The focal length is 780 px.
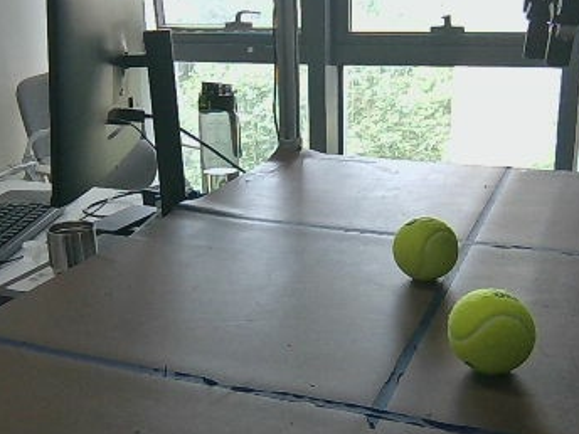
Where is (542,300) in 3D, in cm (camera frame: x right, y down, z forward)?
(24.8, 8.2, 76.2)

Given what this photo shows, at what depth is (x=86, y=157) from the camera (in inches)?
42.32

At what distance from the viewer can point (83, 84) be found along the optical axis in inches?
41.42

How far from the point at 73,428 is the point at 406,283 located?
1.236 feet

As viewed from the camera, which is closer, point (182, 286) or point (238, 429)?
point (238, 429)

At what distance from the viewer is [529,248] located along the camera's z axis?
2.978ft

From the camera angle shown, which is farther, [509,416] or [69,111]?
[69,111]

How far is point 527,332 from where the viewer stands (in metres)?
0.601

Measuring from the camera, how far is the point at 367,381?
2.027ft

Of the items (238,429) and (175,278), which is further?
(175,278)

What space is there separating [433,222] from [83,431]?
15.90 inches

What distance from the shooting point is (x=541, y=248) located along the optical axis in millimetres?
906

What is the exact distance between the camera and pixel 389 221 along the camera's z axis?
1.012 meters

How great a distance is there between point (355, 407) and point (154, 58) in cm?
77.5

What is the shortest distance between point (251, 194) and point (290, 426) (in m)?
0.626

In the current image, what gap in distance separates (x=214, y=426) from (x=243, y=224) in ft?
1.574

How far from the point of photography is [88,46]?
3.470 feet

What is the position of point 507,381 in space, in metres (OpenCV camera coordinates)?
(0.171, 0.129, 0.612)

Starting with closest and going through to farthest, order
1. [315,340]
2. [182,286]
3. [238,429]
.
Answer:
[238,429], [315,340], [182,286]

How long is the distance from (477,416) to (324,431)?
0.366 feet

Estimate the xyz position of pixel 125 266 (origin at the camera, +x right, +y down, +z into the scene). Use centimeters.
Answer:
(-18.3, 5.5, 88.0)

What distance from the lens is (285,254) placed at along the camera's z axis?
2.958 ft

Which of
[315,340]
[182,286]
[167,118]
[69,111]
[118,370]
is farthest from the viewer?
[167,118]
